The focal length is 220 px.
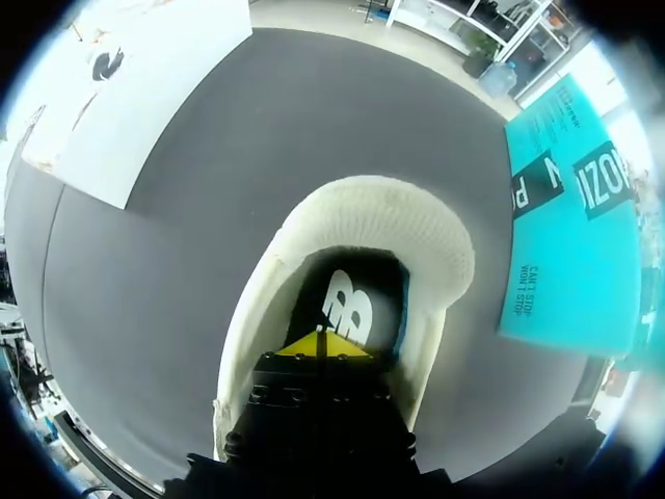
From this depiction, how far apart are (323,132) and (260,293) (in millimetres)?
149

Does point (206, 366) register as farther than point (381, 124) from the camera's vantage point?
No

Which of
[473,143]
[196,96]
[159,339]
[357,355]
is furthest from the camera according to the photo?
[473,143]

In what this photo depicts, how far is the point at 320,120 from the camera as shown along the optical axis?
16.7 cm

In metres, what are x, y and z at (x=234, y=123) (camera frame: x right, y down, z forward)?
(-0.082, -0.115, 0.160)

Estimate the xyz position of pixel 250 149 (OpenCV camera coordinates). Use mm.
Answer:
(-61, -84, 158)

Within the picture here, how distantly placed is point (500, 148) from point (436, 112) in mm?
101

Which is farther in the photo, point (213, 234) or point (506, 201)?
point (506, 201)

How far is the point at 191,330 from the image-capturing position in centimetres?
13.8

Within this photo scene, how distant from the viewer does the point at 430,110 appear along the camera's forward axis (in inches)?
7.14

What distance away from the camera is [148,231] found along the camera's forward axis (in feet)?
0.47

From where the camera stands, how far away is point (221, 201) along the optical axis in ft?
0.50

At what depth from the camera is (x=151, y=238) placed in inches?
5.60

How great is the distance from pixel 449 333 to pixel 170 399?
0.25 m

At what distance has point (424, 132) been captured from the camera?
176 millimetres

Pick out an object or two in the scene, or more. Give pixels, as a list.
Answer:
- shoe (366, 226)
- dark insole (350, 304)

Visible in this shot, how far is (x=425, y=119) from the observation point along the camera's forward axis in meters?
0.18

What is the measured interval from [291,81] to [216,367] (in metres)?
0.27
